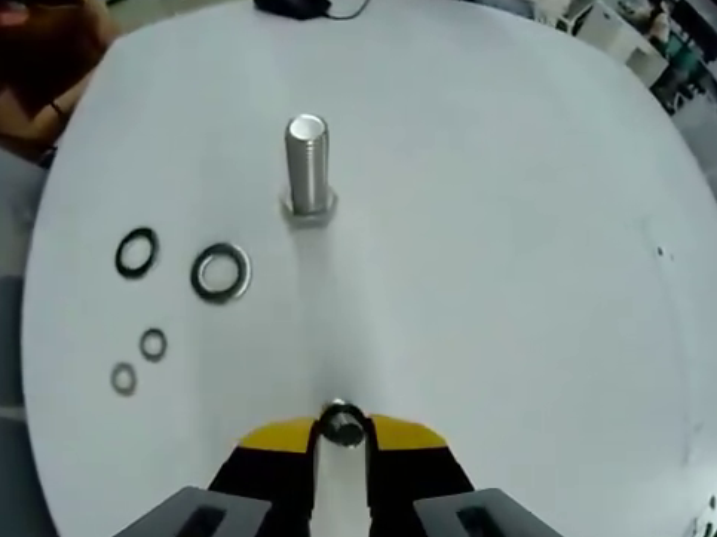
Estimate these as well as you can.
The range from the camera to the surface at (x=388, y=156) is 21 centimeters.
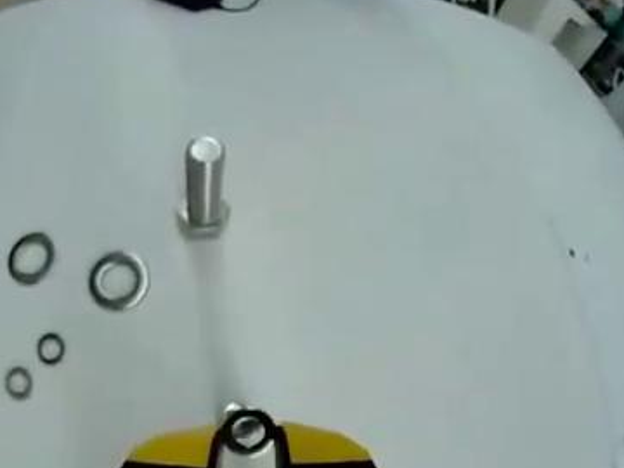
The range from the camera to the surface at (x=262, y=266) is 22 centimeters.
